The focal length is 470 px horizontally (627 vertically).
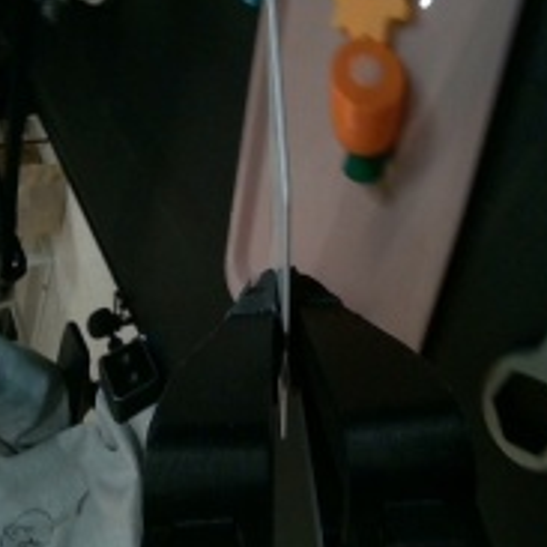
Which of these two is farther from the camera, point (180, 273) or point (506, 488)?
point (180, 273)

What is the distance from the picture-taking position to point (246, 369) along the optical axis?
9.2 centimetres

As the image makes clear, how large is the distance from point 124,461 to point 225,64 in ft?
1.680

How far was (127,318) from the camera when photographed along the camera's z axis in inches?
18.75

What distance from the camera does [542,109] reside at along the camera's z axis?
18.1 centimetres

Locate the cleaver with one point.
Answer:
[282, 156]

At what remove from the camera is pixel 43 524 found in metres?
0.685

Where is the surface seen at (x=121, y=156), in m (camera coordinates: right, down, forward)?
(-0.152, -0.087, 0.460)

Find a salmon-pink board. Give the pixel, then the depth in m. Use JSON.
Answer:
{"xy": [458, 138], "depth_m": 0.199}

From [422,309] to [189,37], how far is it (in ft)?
0.778

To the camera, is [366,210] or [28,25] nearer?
[366,210]

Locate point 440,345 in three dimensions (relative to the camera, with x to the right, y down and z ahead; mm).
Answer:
(77, 25, 221)

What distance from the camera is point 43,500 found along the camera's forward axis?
0.707 m

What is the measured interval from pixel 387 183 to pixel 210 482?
180 mm

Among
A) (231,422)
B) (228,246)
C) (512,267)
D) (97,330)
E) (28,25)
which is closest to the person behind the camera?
(231,422)

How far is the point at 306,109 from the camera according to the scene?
0.263 meters

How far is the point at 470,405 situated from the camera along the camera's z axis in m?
0.213

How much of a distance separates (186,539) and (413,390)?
0.134ft

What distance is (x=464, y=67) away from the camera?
7.66 inches
